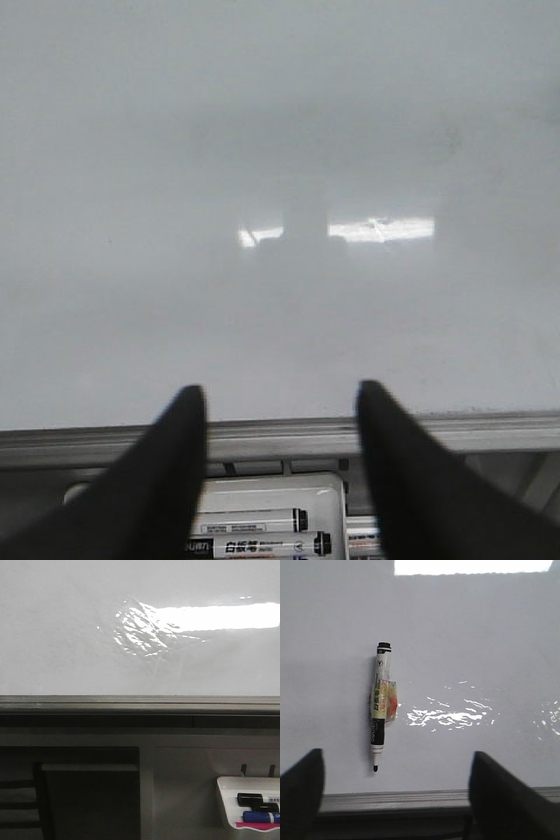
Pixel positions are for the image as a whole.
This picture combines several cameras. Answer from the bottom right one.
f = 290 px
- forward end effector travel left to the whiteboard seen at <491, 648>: 9.1 in.
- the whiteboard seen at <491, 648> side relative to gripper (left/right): Right.
